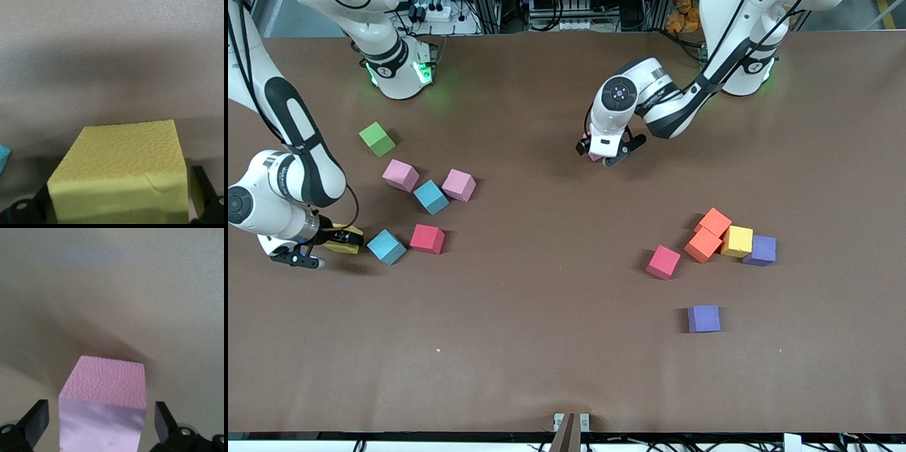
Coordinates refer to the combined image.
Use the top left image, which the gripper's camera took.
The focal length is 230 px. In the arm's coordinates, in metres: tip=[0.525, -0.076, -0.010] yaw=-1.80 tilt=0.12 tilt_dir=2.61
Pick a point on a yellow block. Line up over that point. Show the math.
Yellow block: pixel (121, 183)
Going straight down, the gripper lands at: (130, 171)
Offset right in the image ≈ 0.003 m
Offset up in the image ≈ 0.035 m, after correcting for the viewing angle (in raw pixels, the point is below the landing spot)
Image right, in the arm's axes = (cos(yaw), sin(yaw)) = (cos(-1.80), sin(-1.80)) = (-0.227, -0.974)
Image up, in the arm's axes = (-sin(yaw), cos(yaw)) = (0.974, -0.227)
Move = offset right × image right + offset up × image up = 0.003 × (-0.227, -0.974) + 0.035 × (0.974, -0.227) = (0.033, -0.011) m
New position = tip + move = (0.525, -0.076) + (0.033, -0.011) = (0.558, -0.087) m
Length of the move = √(0.033² + (-0.011)²) = 0.035 m
Lined up before the move (within 0.02 m)? 0.035 ≥ 0.02, so no
